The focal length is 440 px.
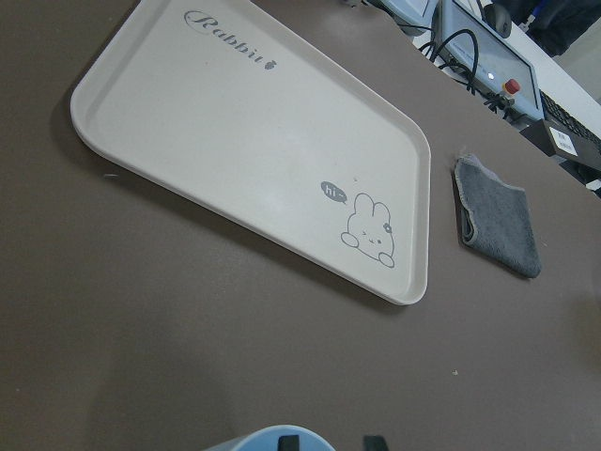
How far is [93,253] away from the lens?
251 mm

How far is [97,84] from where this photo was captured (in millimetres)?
290

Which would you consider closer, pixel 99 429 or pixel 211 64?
pixel 99 429

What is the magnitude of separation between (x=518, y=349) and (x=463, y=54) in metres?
0.604

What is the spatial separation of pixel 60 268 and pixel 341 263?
0.200 m

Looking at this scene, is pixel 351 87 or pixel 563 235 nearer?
pixel 351 87

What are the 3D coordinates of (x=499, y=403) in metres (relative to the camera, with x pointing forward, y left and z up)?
(0.395, -0.179, -0.159)

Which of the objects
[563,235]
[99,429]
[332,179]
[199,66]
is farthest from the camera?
[563,235]

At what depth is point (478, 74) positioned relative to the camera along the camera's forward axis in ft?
2.740

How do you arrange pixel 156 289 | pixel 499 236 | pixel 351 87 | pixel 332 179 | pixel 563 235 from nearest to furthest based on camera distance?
pixel 156 289 < pixel 332 179 < pixel 351 87 < pixel 499 236 < pixel 563 235

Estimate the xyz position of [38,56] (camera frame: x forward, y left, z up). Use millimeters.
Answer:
(278, 168, 110)

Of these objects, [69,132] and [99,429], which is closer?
[99,429]

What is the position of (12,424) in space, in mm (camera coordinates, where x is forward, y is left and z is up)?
(201, 134, -91)

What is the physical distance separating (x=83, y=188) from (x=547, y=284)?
0.515m

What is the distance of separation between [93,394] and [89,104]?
17.8 cm

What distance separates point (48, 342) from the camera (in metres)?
0.221

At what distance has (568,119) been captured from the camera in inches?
42.18

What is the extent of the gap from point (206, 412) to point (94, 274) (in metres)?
0.101

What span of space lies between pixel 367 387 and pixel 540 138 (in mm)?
730

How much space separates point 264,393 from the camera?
275 millimetres

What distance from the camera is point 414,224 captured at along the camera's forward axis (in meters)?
0.426

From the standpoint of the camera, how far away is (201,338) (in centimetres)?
26.6

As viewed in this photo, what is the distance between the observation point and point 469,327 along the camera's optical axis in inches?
16.29
